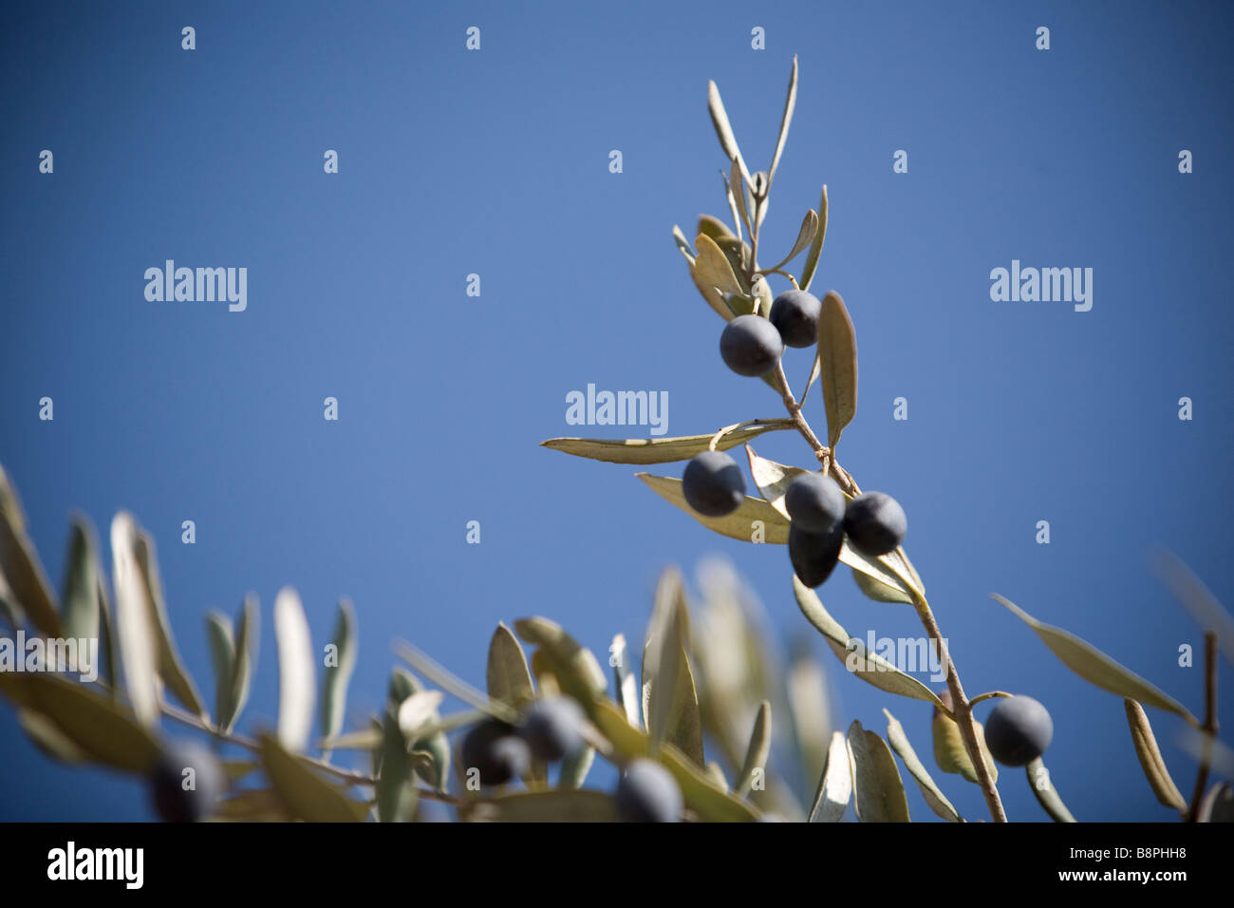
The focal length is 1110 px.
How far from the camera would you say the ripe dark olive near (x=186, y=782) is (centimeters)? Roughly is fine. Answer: 23cm
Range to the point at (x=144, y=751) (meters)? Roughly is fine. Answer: 0.23m
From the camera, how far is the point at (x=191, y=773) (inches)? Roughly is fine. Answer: 9in
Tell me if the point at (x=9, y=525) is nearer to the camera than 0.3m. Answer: yes
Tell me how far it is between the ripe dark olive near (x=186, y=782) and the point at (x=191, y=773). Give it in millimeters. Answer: 2mm
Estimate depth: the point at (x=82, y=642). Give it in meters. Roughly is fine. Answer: 0.26m
